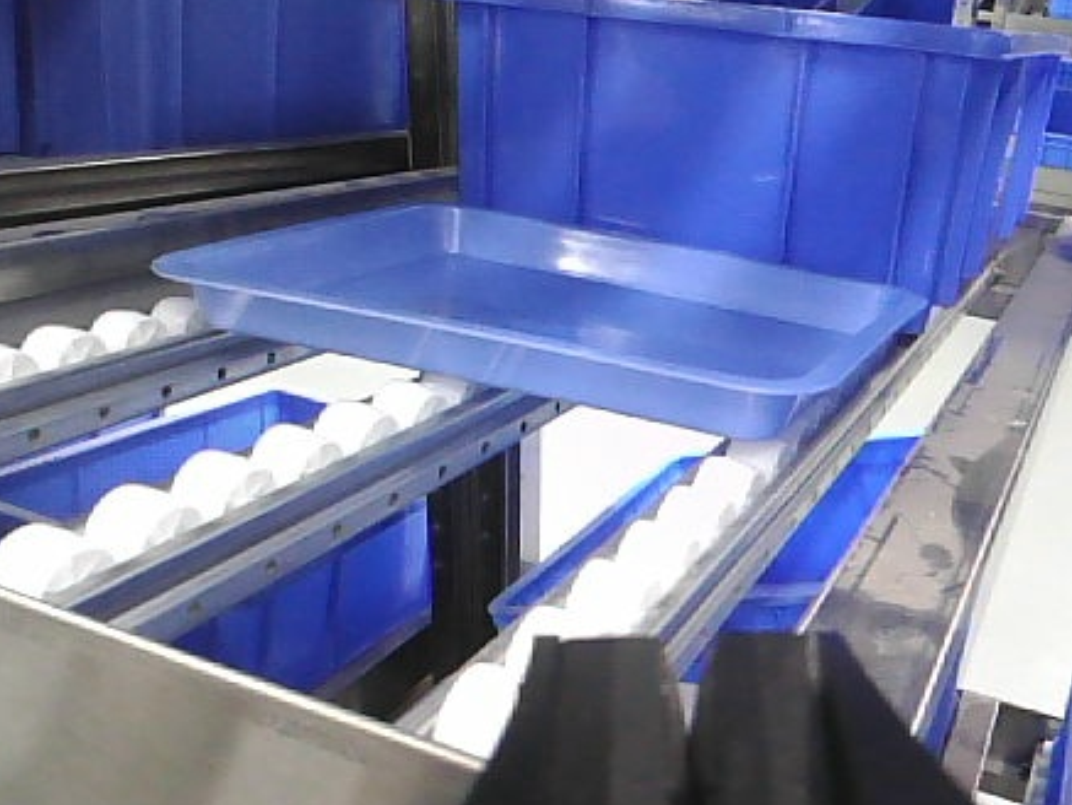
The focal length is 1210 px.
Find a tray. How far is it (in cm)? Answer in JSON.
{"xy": [560, 308], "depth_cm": 65.9}
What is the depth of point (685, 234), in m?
0.74
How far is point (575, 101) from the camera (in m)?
0.74
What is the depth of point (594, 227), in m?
0.76
